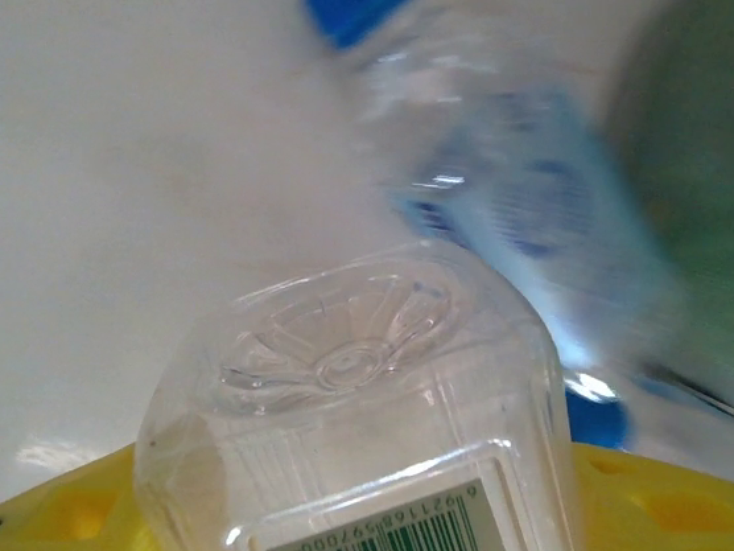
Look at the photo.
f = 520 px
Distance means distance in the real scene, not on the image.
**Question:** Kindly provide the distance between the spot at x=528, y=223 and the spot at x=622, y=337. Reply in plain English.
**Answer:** Close to 0.06 metres.

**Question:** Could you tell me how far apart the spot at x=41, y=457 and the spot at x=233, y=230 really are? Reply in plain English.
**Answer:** About 0.09 metres apart.

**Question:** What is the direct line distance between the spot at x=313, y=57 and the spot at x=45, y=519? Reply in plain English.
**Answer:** About 0.15 metres.

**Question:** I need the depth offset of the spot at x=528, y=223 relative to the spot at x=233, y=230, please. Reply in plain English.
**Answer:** Estimated -0.03 metres.

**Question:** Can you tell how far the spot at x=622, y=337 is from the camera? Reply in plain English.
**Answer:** The depth is 0.17 metres.

